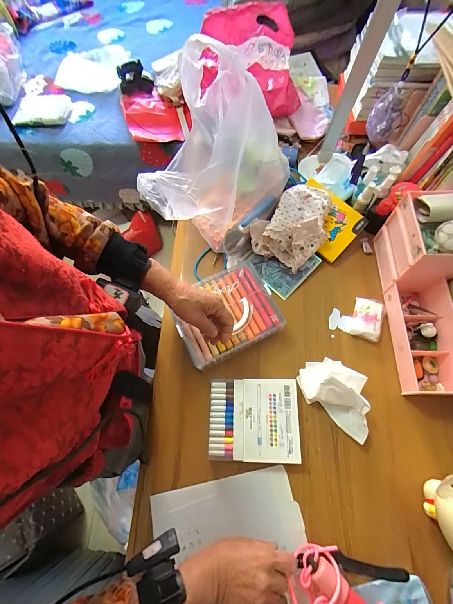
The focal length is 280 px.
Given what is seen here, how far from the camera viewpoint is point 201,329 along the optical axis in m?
0.458

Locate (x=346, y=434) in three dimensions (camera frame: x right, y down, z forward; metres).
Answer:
(0.222, 0.242, 0.518)

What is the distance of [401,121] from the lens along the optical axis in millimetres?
446

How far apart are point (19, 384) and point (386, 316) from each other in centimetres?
63.8

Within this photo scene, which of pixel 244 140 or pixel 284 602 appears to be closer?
pixel 284 602

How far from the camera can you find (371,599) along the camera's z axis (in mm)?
430

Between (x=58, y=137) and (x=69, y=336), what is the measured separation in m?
1.355

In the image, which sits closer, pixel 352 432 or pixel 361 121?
pixel 352 432

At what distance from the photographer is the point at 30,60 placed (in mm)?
1360

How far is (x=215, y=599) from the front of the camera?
374 mm

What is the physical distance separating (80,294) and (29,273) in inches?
2.37

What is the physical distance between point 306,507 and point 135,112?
1.400 metres

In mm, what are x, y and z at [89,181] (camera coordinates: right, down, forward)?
(-658, -581, 1351)

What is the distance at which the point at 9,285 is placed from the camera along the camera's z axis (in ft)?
0.817

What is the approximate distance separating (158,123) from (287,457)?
1.265 meters

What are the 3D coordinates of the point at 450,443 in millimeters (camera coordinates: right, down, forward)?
(397, 250, 497)

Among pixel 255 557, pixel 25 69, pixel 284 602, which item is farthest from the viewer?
pixel 25 69

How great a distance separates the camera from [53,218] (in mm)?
371

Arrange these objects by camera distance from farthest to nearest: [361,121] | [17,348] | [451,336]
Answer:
[361,121], [451,336], [17,348]

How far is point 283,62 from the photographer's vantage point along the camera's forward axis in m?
0.735

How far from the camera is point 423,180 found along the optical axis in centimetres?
62.1

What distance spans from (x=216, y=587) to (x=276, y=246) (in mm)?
574

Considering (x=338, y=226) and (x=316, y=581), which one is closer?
(x=316, y=581)
